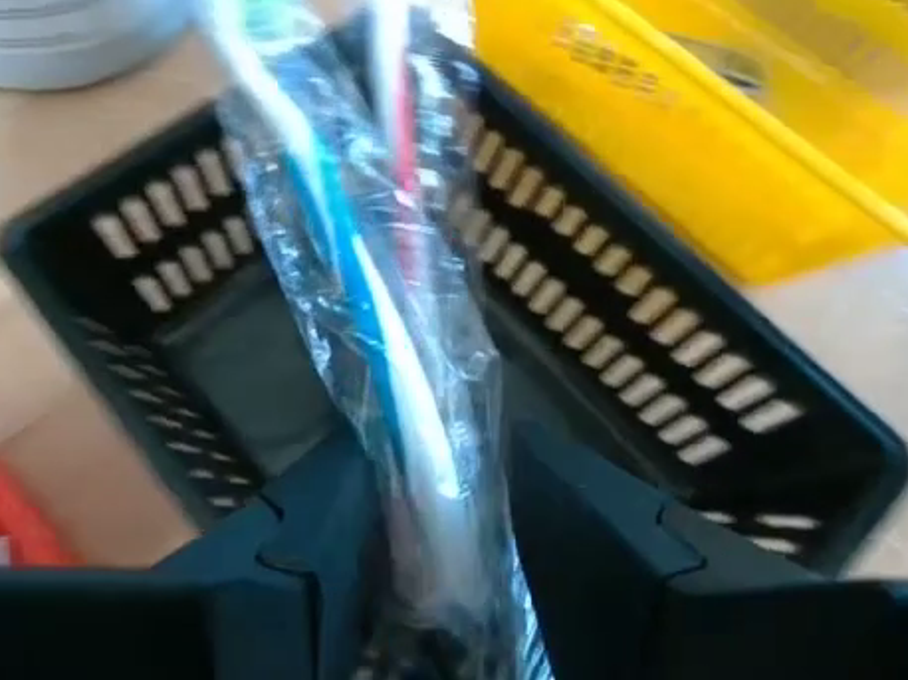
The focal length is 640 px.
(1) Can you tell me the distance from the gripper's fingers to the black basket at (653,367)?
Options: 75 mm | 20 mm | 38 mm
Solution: 75 mm
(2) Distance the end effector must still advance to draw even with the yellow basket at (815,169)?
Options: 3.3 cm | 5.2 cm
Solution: 5.2 cm
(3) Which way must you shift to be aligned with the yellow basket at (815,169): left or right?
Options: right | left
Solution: right
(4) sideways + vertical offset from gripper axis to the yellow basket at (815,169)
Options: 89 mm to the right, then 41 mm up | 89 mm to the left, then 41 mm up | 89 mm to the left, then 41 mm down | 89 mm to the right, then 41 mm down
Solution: 89 mm to the right, then 41 mm up
